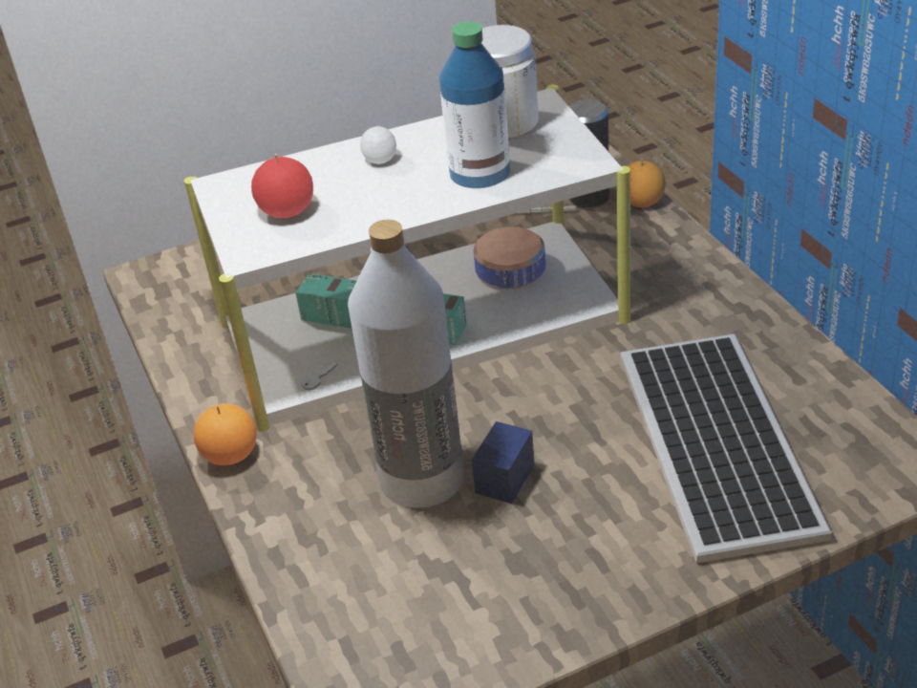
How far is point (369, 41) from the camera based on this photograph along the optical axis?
1.996 m

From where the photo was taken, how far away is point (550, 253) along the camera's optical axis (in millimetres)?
1612

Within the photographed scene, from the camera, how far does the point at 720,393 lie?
1.402 metres

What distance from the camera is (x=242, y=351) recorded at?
136.5 centimetres

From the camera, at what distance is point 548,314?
1522 mm

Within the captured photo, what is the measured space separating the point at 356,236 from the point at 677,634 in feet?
1.643

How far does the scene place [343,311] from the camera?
59.83 inches

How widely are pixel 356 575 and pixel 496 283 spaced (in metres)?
0.434

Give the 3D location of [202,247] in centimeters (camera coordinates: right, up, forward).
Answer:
(-29.0, 11.0, 150.8)

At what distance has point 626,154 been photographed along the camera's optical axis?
11.363 ft

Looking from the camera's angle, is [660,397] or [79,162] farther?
[79,162]

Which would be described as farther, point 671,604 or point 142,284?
point 142,284

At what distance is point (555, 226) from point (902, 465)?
1.751ft

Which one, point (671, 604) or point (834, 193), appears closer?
point (671, 604)

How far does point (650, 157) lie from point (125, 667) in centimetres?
187.4

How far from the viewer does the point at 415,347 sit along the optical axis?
3.944 ft

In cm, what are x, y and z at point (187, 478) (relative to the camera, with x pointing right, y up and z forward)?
(-47.5, -23.5, 232.8)
